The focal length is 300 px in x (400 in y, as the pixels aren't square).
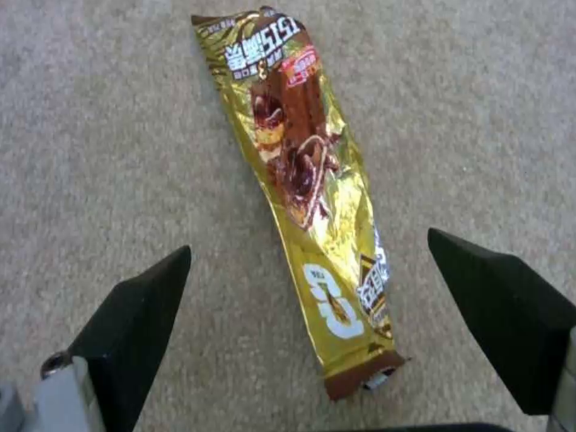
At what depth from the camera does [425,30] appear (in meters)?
0.25

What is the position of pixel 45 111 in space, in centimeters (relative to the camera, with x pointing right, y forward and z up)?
(-14.8, 18.0, 4.8)

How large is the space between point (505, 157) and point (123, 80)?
0.864 feet

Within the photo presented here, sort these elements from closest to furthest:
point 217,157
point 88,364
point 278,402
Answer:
point 88,364
point 278,402
point 217,157

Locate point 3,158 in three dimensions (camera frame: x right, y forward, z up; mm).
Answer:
(-159, 165, 24)

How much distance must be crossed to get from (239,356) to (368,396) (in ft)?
0.20

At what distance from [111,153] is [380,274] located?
6.28 inches

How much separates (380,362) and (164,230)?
119 millimetres

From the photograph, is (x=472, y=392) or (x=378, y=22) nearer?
(x=472, y=392)

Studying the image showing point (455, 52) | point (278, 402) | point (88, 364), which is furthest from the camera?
point (455, 52)

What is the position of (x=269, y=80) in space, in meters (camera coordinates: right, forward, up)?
(-0.012, 0.193, 0.066)

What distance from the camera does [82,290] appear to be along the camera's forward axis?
0.14 m

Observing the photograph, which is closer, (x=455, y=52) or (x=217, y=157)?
(x=217, y=157)

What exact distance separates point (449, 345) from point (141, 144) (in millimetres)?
191

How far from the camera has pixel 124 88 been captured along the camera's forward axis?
193 millimetres

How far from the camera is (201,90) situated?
0.20 metres

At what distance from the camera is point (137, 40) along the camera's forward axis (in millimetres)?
210

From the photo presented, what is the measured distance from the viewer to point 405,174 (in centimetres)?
19.1

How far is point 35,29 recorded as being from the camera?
0.20 meters

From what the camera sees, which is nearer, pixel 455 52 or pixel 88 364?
pixel 88 364

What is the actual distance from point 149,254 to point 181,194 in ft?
0.10

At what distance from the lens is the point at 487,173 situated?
0.20m

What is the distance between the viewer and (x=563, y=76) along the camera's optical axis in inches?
9.71
